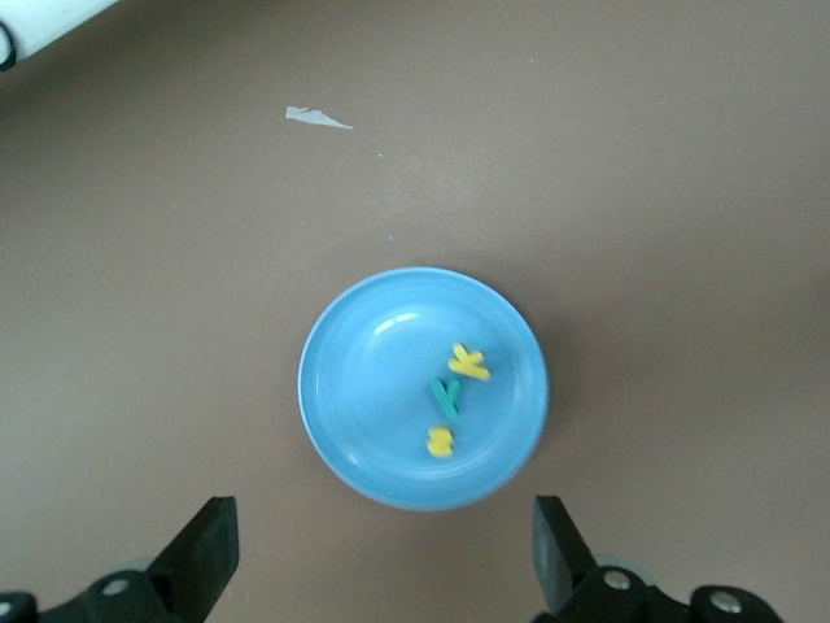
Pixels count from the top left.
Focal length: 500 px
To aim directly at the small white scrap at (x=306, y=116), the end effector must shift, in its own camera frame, up.
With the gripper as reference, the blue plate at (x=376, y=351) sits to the left.
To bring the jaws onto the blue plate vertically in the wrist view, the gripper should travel 13 mm up.
